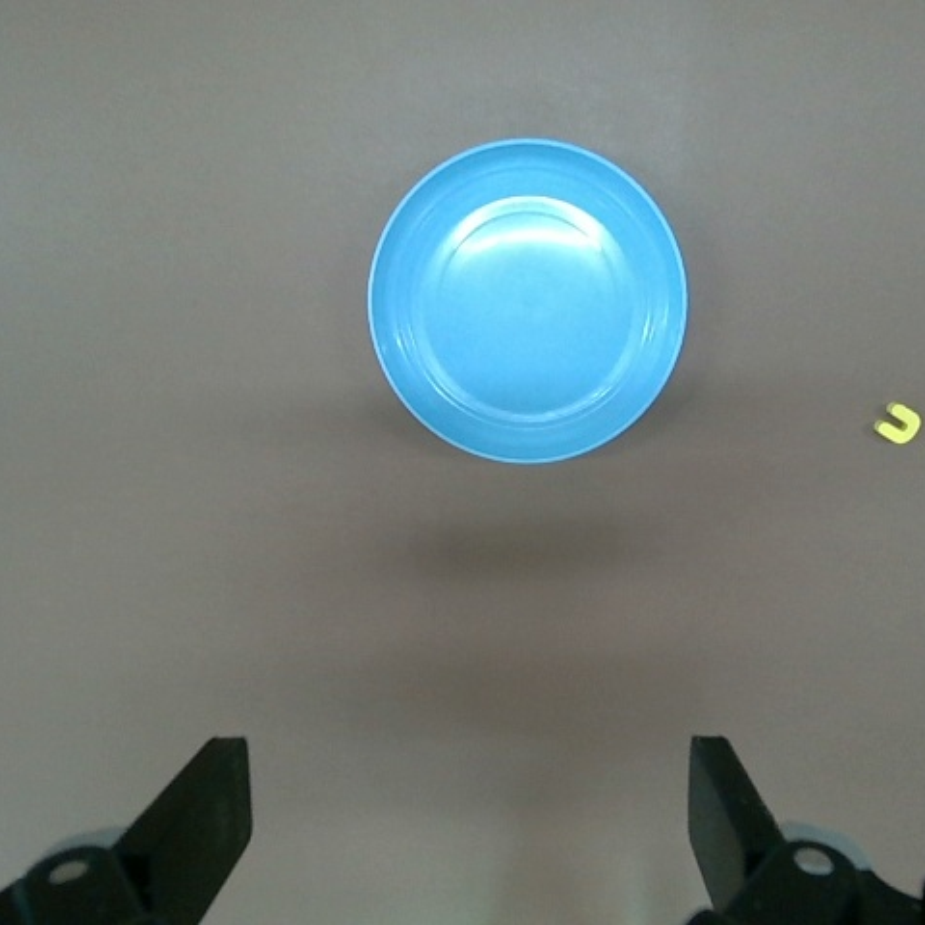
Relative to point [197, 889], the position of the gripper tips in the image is higher.
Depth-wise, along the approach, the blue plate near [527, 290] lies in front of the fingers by 33.1 cm.
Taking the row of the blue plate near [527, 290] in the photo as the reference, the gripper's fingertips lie below it.
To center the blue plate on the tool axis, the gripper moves 1.5 cm right and 15.0 cm up.
